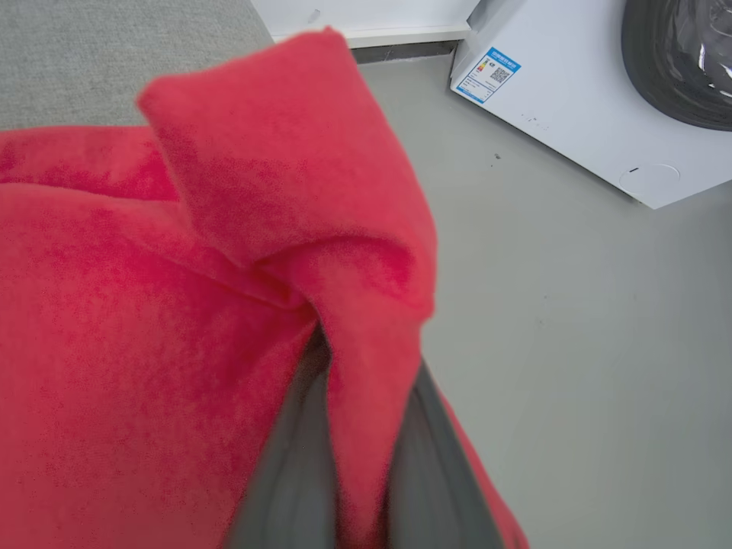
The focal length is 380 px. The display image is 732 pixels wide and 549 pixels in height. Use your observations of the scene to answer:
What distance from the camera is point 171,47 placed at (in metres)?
0.187

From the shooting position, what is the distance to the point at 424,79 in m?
0.723

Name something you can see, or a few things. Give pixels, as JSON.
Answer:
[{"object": "floor", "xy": [592, 343]}, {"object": "washing machine", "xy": [632, 98]}]

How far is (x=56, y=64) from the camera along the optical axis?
0.155m

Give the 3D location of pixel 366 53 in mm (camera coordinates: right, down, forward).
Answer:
(1, -391, 653)

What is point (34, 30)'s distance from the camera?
0.511ft

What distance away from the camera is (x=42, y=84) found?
0.149 meters

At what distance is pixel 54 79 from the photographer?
0.153m

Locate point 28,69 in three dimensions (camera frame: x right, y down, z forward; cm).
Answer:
(-14.5, -8.8, 14.9)

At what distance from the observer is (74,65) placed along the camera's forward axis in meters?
0.159

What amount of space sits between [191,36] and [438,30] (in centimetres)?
64.3

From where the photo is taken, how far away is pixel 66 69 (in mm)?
156
